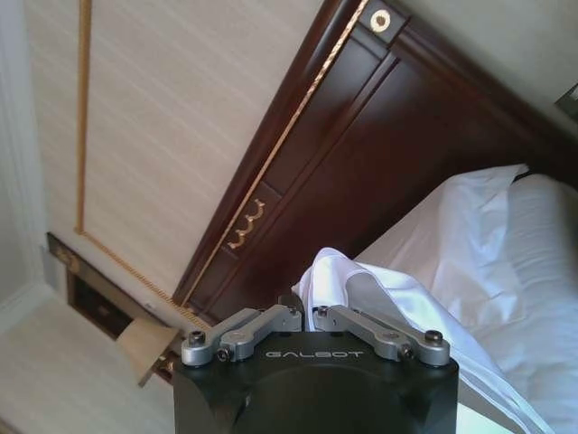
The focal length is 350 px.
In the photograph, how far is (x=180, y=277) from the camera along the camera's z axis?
6.843 ft

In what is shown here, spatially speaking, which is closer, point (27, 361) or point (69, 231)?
point (69, 231)

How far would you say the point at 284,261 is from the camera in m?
1.516

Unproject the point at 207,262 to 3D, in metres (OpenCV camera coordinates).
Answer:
(-0.385, 0.216, 1.761)

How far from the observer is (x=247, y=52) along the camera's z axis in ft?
3.523

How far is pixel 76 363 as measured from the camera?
10.584ft

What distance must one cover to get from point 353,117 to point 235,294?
118.0 centimetres

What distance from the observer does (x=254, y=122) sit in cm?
121.3

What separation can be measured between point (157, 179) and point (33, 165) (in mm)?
1042

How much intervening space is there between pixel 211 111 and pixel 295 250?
2.036 ft

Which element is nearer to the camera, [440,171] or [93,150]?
[440,171]

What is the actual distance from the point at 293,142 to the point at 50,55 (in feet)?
3.833

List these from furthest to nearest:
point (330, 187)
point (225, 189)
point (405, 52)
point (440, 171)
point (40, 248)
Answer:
point (40, 248) > point (225, 189) > point (330, 187) > point (440, 171) > point (405, 52)

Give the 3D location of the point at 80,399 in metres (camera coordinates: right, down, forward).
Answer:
(-1.800, 1.591, 3.093)

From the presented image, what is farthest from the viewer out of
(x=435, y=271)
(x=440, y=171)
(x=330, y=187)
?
(x=330, y=187)

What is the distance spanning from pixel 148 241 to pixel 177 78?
1.073m

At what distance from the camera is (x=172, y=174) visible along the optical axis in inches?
61.90

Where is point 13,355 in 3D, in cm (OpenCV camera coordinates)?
(-236.1, 119.3, 305.8)

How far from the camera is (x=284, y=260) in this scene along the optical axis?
1.508 metres

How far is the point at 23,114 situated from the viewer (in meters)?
1.832

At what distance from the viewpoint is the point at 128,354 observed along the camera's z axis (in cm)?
232.4

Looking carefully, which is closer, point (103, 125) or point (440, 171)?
point (440, 171)

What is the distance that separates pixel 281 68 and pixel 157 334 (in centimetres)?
196.2
